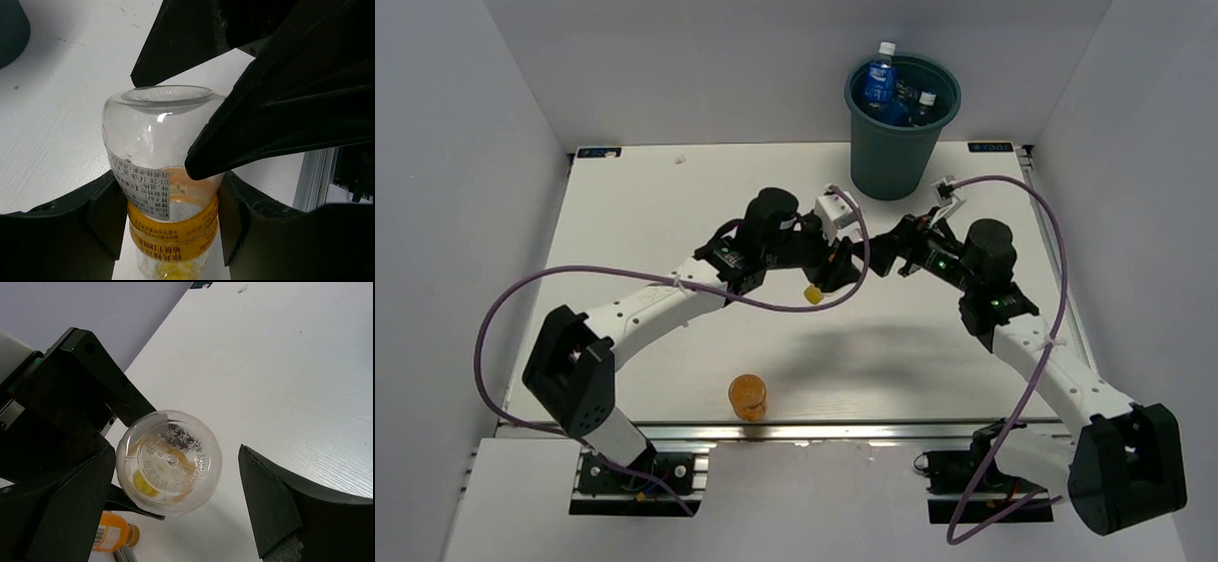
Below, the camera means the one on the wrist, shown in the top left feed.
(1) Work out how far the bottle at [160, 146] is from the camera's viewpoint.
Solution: The depth of the bottle at [160, 146] is 9.4 cm.
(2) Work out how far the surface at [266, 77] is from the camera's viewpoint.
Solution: The depth of the surface at [266, 77] is 6.9 cm.
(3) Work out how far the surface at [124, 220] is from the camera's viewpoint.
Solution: The depth of the surface at [124, 220] is 12.4 cm.
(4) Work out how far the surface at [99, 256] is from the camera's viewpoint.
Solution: The depth of the surface at [99, 256] is 9.0 cm.
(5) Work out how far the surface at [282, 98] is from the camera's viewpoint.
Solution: The depth of the surface at [282, 98] is 7.5 cm.
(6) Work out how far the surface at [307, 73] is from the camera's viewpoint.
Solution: The depth of the surface at [307, 73] is 7.0 cm.
